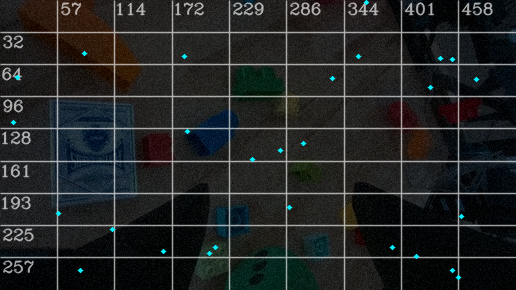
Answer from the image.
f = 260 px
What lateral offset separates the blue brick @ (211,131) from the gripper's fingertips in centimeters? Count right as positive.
-6.4
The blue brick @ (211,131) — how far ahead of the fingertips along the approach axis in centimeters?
17.7
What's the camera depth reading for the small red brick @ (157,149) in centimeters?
25.3
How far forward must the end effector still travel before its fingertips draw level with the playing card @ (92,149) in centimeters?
12.0
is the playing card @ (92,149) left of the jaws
yes
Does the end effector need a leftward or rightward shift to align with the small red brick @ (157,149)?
left
